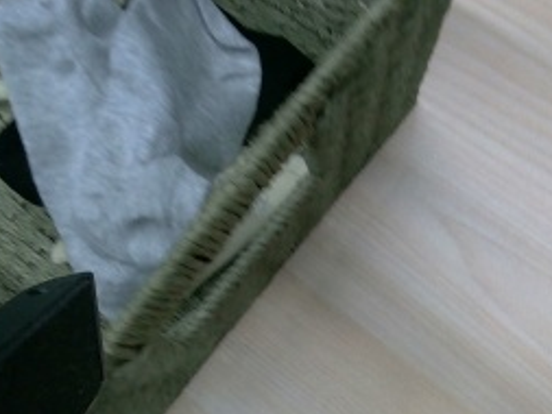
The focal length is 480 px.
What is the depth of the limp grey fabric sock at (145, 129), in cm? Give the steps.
True size ≈ 11.0 cm
Edges: (32, 165), (257, 95)
Apparent size = sqrt((257 - 32)^2 + (165 - 95)^2) = 236 px
Depth = focal length * true size / apparent size = 480 * 11.0 / 236 = 22.4 cm
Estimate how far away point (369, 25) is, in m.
0.131
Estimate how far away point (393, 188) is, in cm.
24.8
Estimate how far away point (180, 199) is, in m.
0.214
